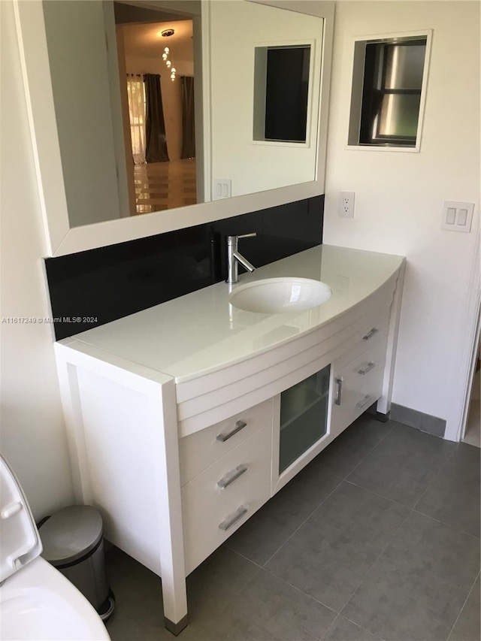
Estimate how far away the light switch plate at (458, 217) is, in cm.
213.3
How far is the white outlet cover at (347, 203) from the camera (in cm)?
241.8
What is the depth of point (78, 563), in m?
1.501
